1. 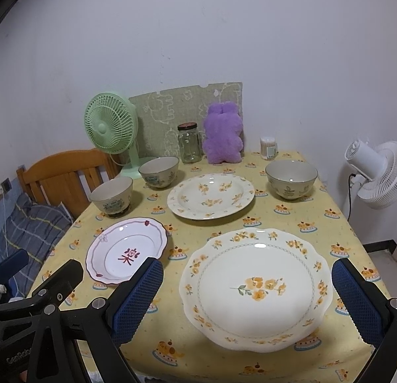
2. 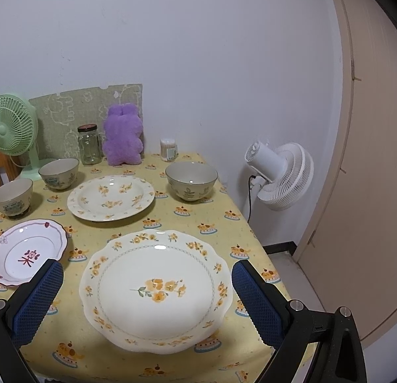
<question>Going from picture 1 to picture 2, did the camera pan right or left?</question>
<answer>right</answer>
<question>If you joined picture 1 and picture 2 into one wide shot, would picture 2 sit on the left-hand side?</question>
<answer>no</answer>
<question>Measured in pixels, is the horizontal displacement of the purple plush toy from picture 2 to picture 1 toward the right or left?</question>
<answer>right</answer>
